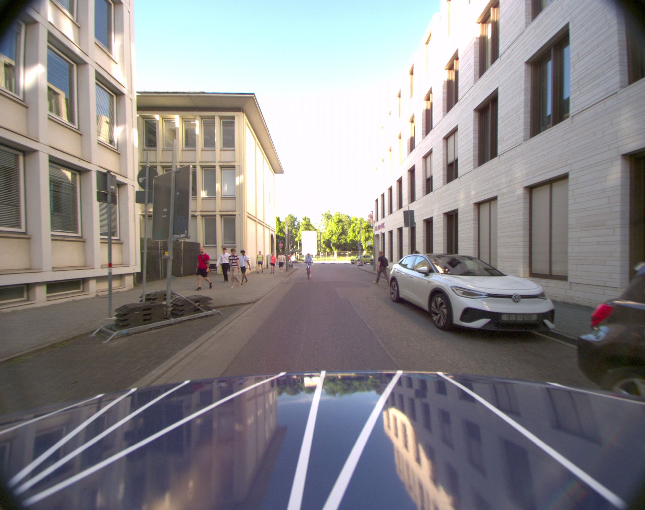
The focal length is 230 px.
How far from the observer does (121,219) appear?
8149 millimetres

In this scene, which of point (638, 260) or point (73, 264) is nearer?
point (638, 260)

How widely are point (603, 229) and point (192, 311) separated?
1001 centimetres

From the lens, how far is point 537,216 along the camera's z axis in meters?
7.27

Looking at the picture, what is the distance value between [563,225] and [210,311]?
10.4 meters

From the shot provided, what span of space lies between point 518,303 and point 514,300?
84 millimetres

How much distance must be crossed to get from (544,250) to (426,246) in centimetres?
759

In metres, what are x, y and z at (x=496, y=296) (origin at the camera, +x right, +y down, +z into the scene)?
(3.03, 0.69, 3.97)

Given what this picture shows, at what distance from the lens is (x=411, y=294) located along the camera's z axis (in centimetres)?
590

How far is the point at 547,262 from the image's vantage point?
6.97 metres

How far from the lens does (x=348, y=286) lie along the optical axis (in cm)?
1187

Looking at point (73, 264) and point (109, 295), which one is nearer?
point (73, 264)

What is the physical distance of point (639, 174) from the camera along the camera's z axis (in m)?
4.98

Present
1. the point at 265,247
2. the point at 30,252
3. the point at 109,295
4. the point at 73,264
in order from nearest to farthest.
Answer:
the point at 30,252 → the point at 73,264 → the point at 109,295 → the point at 265,247

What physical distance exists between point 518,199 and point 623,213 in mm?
2768

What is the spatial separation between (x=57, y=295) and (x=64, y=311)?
2.40ft

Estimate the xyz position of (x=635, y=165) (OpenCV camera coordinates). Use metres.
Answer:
(6.88, -2.02, 5.00)

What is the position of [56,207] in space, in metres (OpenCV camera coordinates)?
(-7.39, -1.40, 6.27)

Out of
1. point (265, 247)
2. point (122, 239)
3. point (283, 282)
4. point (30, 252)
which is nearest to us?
point (30, 252)

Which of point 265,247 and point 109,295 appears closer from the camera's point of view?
point 109,295

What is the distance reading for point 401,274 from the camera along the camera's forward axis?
6.88 metres

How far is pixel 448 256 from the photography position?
12248 millimetres

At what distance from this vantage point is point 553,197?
6.77 meters
